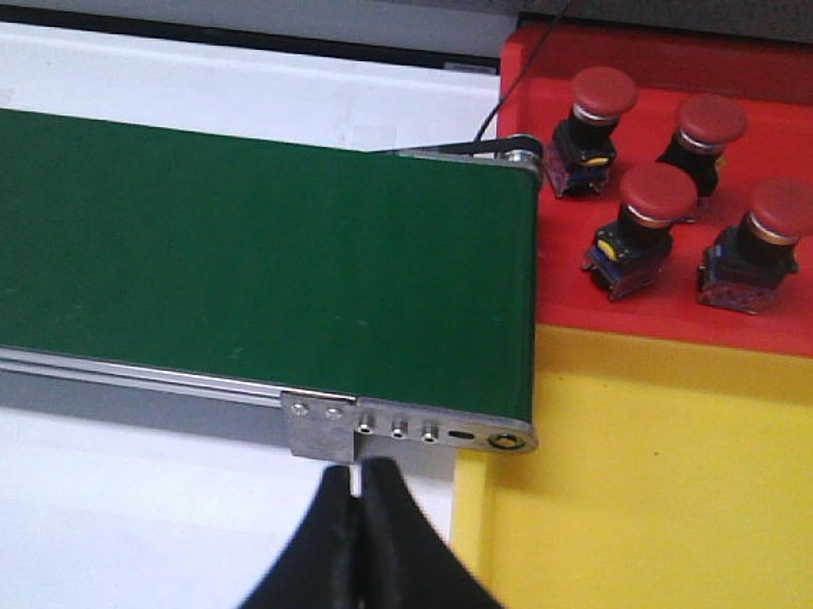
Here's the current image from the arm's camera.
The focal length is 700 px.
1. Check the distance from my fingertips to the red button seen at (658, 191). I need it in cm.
30.7
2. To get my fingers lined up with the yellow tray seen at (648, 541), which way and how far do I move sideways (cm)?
right by 13.8
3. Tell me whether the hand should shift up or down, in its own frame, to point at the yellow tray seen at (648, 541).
down
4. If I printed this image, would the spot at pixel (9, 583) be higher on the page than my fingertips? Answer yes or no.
no
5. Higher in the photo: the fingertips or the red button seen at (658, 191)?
the red button seen at (658, 191)
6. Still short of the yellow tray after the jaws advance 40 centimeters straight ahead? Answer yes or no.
no
